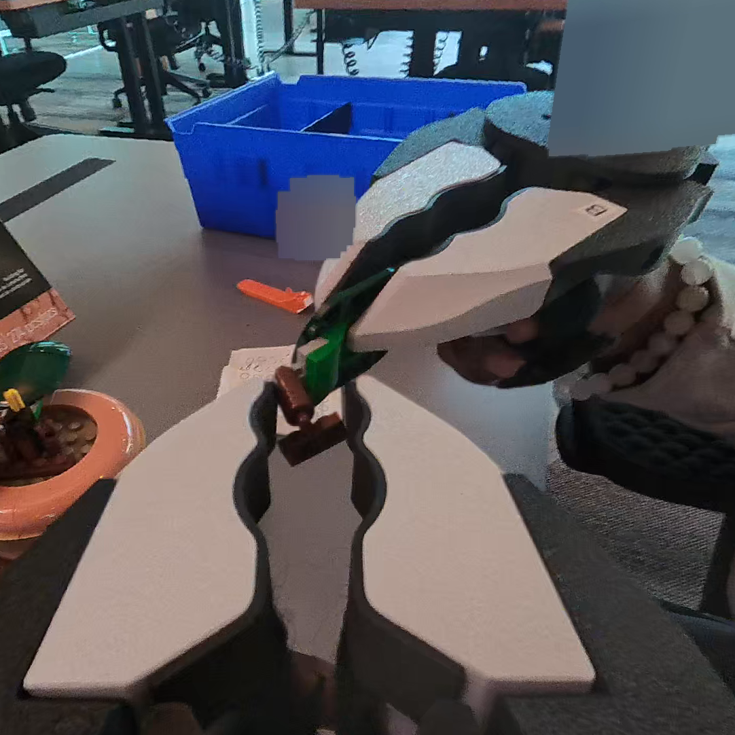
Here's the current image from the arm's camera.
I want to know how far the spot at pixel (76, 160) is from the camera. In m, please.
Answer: Roughly 0.743 metres.
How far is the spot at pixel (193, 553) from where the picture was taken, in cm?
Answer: Roughly 7.5 centimetres.
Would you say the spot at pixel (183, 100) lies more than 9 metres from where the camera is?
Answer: No.
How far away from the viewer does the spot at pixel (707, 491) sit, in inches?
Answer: Roughly 14.2 inches.
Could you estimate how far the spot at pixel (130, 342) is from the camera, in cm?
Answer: Roughly 39.7 centimetres.
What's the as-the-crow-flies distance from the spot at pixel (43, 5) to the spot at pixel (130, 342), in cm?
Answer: Roughly 244.3 centimetres.
